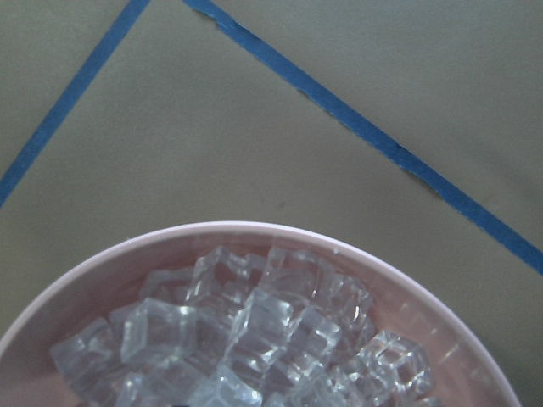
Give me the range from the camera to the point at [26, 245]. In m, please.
Close to 0.238 m.
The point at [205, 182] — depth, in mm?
Roughly 229 mm.
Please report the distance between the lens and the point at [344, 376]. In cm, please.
Close to 16.8 cm.
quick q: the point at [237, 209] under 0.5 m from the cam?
yes
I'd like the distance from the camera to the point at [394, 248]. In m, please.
About 0.221 m from the camera.
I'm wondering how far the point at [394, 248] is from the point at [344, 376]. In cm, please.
roughly 8.1 cm
